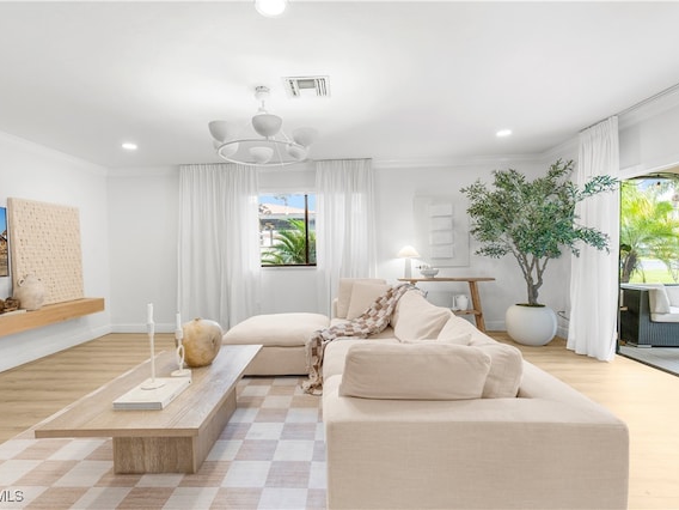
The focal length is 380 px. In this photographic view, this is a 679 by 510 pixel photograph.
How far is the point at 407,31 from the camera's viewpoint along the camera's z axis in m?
2.24

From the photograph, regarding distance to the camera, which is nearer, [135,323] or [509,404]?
[509,404]

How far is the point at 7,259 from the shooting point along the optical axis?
12.5ft

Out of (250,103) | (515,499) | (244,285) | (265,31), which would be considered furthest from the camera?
(244,285)

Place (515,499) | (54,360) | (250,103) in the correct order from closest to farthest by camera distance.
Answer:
(515,499), (250,103), (54,360)

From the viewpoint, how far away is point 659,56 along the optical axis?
2692 millimetres

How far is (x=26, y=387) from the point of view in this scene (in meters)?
3.26

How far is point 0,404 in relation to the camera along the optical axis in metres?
2.89

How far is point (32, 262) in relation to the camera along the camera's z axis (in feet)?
13.4

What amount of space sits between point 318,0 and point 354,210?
3.51 metres

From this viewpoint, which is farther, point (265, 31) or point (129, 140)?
point (129, 140)

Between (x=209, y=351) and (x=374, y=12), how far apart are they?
2280mm

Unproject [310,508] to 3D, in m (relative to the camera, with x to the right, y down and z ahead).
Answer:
(-0.14, 1.15, 1.71)

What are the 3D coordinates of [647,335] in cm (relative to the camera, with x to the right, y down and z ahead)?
(361, 95, 458)

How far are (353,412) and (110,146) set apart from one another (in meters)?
4.57

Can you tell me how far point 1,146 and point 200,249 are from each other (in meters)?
2.46

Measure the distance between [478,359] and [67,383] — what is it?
3657 mm

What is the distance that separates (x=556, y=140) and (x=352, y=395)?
461cm

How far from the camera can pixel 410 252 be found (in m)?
5.14

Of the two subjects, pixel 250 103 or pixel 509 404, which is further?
pixel 250 103

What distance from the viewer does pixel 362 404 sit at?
1455mm

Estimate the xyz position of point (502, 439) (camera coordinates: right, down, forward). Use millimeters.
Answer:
(565, 642, 1333)

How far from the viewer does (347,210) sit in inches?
211
